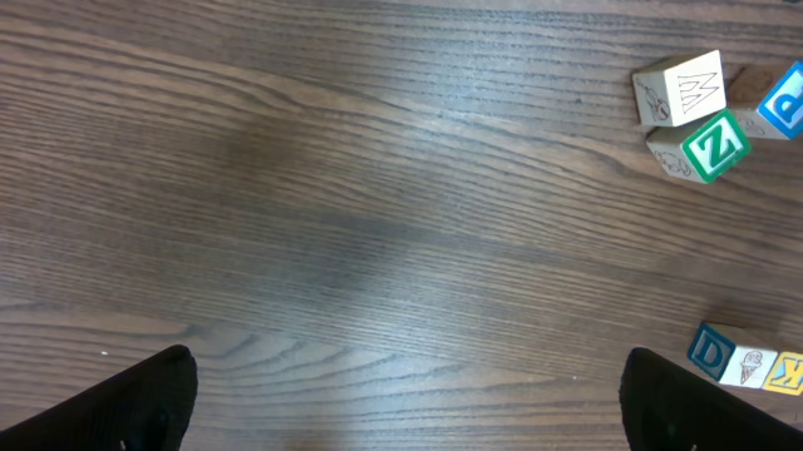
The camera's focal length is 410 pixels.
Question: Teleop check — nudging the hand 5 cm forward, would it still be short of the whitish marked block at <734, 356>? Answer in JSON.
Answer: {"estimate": true}

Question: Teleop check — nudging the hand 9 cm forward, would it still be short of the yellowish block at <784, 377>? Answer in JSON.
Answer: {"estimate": true}

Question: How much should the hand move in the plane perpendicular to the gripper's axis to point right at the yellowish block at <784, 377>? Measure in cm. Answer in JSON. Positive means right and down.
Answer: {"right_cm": 25.0, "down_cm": 13.3}

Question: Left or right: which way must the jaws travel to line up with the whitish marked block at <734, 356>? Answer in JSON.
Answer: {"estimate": "right"}

